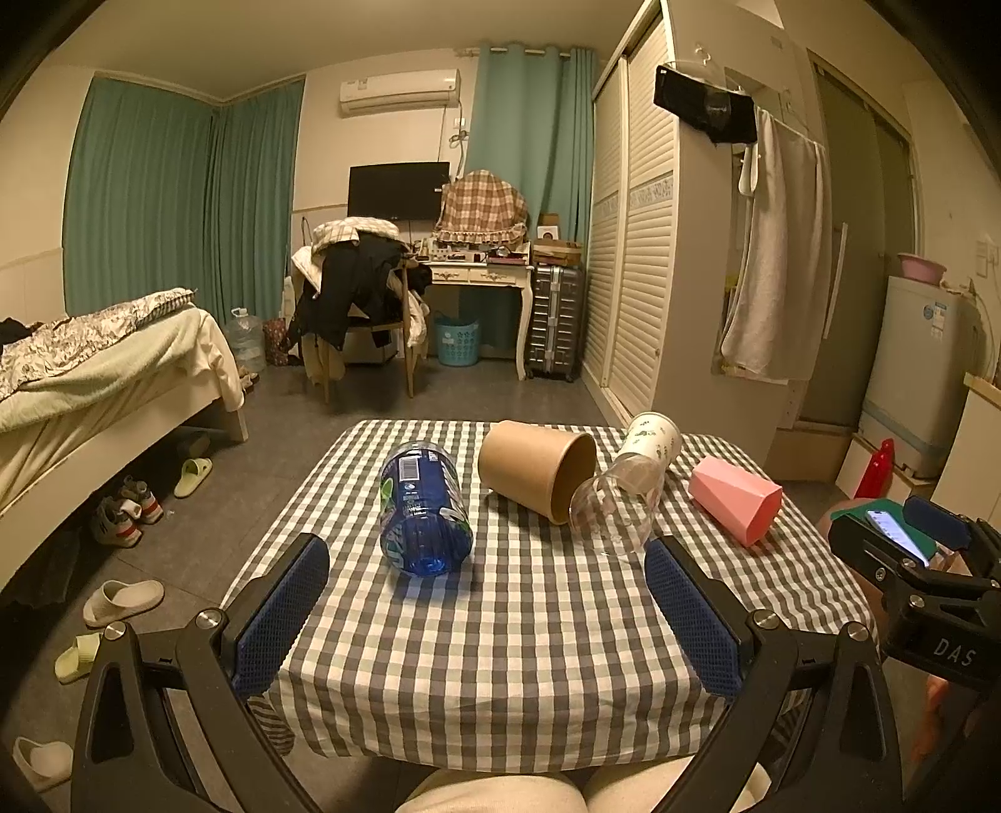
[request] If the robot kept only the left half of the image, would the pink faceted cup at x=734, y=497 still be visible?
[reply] no
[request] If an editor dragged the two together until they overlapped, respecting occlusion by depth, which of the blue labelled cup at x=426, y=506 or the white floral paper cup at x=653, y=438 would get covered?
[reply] the white floral paper cup
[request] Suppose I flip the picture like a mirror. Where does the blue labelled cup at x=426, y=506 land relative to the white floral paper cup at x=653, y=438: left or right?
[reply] right
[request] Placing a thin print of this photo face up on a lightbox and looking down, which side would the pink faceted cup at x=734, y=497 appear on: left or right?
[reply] right
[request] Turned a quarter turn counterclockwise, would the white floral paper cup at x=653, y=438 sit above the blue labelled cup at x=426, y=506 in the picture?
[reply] yes
